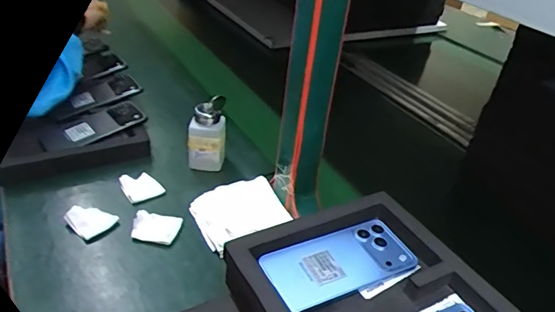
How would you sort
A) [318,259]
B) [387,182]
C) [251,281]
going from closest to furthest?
[251,281]
[318,259]
[387,182]

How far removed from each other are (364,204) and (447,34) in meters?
1.21

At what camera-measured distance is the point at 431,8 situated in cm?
141.8

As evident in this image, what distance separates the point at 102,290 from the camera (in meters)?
0.50

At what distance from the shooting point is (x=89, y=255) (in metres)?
0.54

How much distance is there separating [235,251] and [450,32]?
4.452ft

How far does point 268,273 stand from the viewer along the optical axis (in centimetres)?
45.1

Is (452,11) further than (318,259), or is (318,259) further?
(452,11)

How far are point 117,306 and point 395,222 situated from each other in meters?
0.33

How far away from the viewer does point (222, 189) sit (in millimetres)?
641

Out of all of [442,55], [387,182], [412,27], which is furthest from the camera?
[442,55]

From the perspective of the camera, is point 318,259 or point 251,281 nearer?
point 251,281

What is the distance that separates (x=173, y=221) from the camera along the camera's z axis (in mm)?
587

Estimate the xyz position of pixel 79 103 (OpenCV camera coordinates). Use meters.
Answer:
(-0.328, -0.087, 0.732)

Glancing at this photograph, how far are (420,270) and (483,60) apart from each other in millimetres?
1406

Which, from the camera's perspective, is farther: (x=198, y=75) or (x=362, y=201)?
(x=198, y=75)

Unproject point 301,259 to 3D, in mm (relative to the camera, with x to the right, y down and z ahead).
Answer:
(25, 108, 463)

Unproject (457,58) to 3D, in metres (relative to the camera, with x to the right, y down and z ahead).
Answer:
(0.647, -0.350, 1.591)

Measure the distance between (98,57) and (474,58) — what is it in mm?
1337

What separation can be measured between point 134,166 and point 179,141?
10.0 centimetres

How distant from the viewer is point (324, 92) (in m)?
0.55

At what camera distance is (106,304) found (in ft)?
1.61

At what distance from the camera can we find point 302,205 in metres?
0.62
